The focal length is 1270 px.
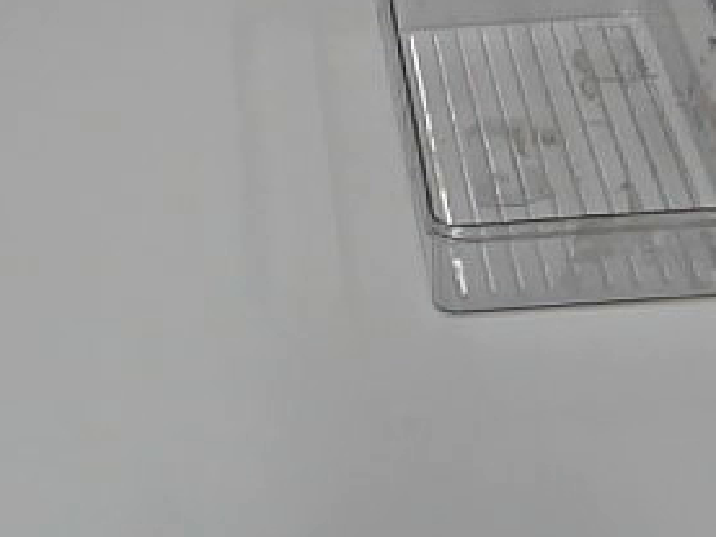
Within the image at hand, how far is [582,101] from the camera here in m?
0.56

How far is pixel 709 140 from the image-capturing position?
20.94 inches

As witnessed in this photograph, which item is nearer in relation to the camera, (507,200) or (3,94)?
(507,200)

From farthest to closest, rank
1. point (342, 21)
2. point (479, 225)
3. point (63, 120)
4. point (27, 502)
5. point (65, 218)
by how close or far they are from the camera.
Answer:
point (342, 21)
point (63, 120)
point (65, 218)
point (479, 225)
point (27, 502)

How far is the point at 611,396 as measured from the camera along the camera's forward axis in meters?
0.45

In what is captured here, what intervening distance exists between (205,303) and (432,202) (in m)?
0.09

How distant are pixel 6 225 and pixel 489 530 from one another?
0.745 ft

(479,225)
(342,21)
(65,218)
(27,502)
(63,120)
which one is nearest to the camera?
(27,502)

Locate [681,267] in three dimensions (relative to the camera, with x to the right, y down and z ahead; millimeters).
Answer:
(117, 0, 472)

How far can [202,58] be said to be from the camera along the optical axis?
0.58m

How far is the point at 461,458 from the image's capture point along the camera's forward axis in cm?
42.7

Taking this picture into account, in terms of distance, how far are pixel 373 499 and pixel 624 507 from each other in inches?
3.18

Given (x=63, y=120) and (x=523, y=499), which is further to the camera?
(x=63, y=120)

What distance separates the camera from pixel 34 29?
0.59m

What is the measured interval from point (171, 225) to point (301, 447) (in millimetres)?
120

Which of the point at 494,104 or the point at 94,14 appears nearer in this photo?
the point at 494,104

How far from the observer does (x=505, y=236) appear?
0.44m

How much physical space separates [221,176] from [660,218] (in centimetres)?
17.8

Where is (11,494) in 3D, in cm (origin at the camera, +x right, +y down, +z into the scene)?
(-11.4, 7.4, 41.2)

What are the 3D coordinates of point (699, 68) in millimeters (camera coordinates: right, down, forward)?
(138, -81, 537)

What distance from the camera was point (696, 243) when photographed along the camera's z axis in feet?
1.52

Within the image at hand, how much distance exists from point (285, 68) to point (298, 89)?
0.051 feet

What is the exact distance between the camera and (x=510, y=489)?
0.42 m
